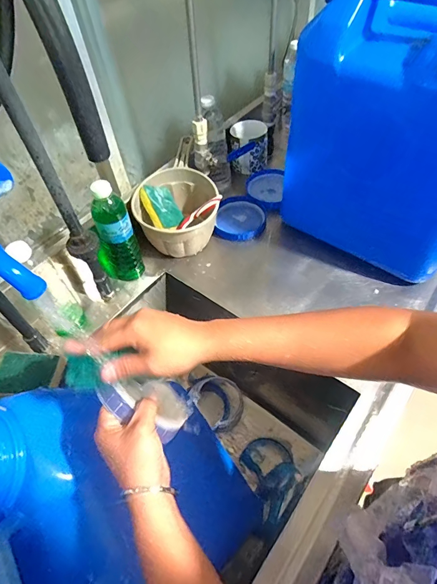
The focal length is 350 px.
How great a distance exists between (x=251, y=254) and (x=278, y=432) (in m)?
0.444

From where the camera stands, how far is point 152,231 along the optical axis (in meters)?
0.659

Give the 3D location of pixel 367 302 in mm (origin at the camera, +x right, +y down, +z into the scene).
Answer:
(278, 20, 661)

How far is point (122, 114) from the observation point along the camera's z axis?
72.6cm

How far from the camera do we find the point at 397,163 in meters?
0.519

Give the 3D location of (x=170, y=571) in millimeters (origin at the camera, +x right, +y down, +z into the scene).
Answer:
(-40, 233, 295)

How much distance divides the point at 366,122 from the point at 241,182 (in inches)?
16.35

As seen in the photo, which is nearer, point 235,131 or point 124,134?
point 124,134

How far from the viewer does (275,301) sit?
26.85 inches

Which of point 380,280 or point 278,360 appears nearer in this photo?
point 278,360

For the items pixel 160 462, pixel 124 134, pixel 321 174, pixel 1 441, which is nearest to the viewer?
pixel 160 462

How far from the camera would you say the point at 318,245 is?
735mm

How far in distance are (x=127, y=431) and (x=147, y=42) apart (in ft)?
2.892

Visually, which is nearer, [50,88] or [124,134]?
[50,88]

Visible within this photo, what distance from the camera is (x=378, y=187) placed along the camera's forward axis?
56.0cm

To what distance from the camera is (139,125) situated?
2.496ft

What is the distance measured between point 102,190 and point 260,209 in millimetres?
355

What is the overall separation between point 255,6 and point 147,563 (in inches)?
51.48

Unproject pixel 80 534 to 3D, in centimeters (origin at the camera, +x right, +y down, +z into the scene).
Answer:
(-15.4, 27.1, 39.6)

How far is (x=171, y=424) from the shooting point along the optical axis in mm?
409

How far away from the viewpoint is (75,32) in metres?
0.583

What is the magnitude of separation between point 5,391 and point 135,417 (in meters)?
0.347

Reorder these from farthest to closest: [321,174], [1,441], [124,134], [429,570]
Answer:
[124,134] → [321,174] → [1,441] → [429,570]
